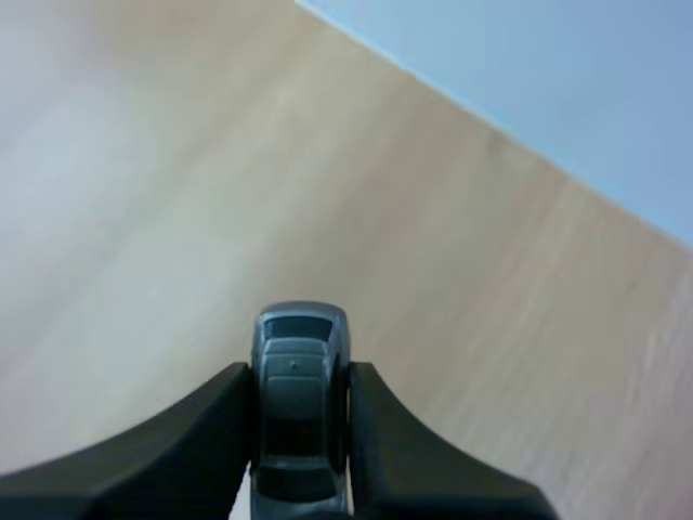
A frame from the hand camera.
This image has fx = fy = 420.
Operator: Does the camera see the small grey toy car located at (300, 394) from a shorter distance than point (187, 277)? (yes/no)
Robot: Yes.
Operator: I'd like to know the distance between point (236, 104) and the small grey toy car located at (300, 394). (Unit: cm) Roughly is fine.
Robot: About 28 cm.
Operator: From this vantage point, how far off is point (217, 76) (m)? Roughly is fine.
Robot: About 0.34 m.
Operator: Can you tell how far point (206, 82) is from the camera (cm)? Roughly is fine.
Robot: About 33 cm.
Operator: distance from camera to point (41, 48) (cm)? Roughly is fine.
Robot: About 34 cm.
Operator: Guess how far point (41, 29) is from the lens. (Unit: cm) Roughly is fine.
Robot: About 35 cm.
